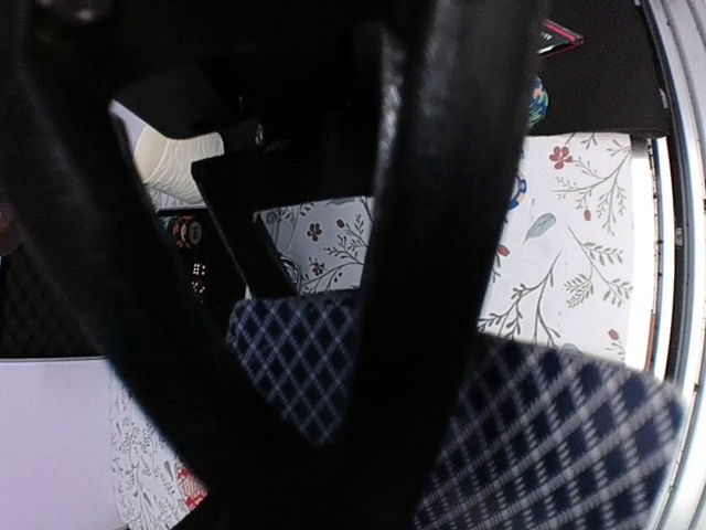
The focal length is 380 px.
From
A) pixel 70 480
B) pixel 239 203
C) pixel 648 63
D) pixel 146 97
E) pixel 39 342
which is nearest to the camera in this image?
pixel 146 97

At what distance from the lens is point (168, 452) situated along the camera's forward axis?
1.452 feet

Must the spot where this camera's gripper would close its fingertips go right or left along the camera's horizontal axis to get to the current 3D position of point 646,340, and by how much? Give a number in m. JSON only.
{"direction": "right", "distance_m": 0.220}

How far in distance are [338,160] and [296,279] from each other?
0.270 m

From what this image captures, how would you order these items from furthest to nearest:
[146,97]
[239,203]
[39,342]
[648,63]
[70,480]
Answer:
[70,480]
[39,342]
[648,63]
[239,203]
[146,97]

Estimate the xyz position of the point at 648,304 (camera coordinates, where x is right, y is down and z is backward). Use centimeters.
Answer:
(22.1, 3.3, -21.7)

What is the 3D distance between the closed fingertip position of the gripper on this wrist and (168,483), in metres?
0.515

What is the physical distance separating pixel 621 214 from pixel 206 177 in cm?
26.6

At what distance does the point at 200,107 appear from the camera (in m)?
0.076

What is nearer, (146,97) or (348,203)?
(146,97)

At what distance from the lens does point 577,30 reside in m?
0.238

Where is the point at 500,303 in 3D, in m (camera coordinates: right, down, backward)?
(0.111, 0.032, -0.261)

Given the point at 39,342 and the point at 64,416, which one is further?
the point at 64,416

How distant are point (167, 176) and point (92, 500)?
62.4 centimetres

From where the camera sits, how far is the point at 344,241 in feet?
1.106

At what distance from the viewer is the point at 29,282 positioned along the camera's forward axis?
0.305 m

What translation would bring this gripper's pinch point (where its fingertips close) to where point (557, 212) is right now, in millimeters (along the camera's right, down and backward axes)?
(152, -87, -153)

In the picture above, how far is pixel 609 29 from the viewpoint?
22.1cm

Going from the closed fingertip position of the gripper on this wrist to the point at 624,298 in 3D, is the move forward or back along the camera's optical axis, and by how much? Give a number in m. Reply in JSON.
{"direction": "forward", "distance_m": 0.120}

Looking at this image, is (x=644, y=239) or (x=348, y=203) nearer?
(x=644, y=239)

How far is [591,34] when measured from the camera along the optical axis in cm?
23.1

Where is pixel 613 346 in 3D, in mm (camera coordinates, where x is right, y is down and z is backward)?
(184, 60, -213)

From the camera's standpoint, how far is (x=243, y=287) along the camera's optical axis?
1.251 feet

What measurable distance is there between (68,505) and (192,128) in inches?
30.15

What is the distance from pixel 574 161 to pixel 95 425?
0.783 m

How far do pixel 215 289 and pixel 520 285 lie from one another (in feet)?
1.017

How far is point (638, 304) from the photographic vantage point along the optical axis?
0.211 metres
